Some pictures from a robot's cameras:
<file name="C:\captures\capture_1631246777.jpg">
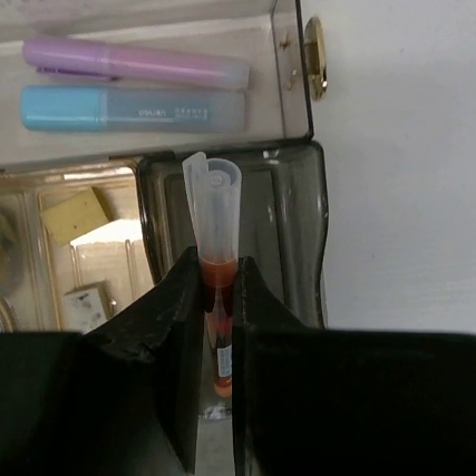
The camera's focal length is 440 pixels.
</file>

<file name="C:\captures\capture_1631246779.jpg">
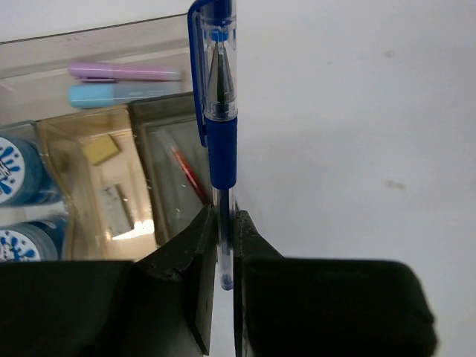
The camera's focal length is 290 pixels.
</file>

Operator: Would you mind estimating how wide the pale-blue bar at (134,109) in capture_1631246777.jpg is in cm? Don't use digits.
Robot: two centimetres
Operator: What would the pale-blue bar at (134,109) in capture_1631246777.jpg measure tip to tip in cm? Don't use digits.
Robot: twelve centimetres
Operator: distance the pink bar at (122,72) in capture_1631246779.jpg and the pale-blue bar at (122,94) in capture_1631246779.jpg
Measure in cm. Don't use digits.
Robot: two centimetres
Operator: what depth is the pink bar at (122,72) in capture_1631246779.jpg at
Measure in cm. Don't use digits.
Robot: thirty-one centimetres
